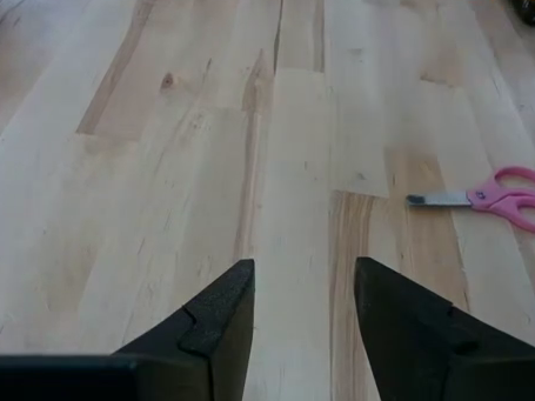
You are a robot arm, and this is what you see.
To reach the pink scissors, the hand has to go right.
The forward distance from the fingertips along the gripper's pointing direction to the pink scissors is 15.4 centimetres.
